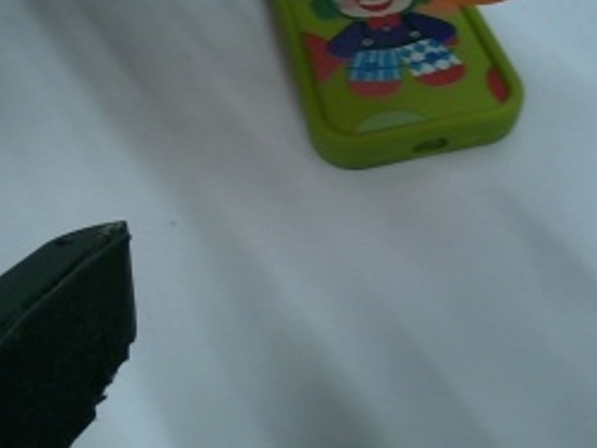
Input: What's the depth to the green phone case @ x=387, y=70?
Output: I'd estimate 180 mm.
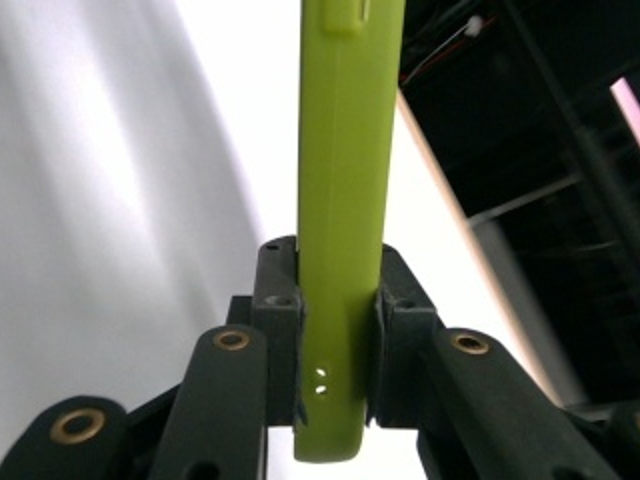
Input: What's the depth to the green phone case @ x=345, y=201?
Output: I'd estimate 77 mm.
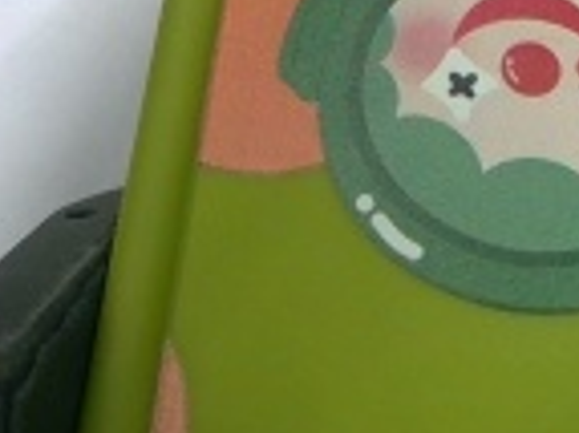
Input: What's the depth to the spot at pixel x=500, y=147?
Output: I'd estimate 73 mm.
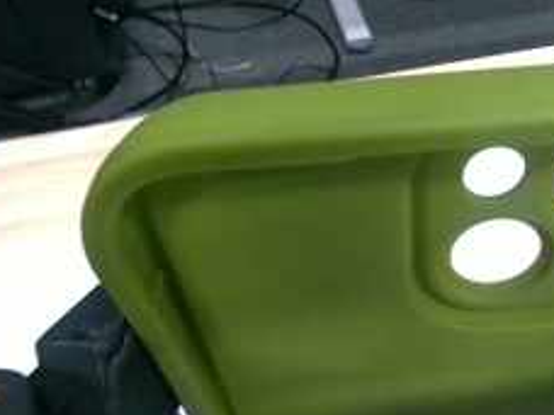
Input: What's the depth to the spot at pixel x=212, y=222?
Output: I'd estimate 68 mm.
